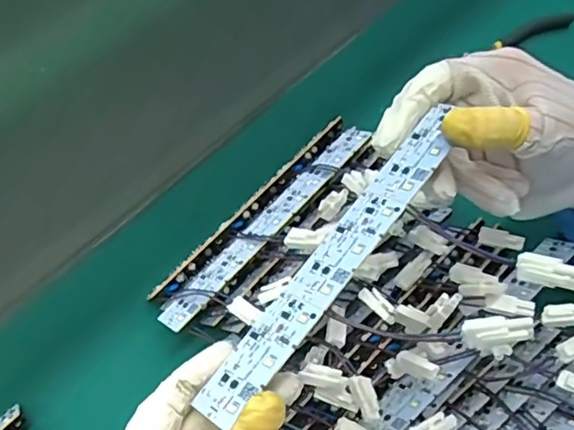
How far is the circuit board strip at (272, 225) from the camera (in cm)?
37.5
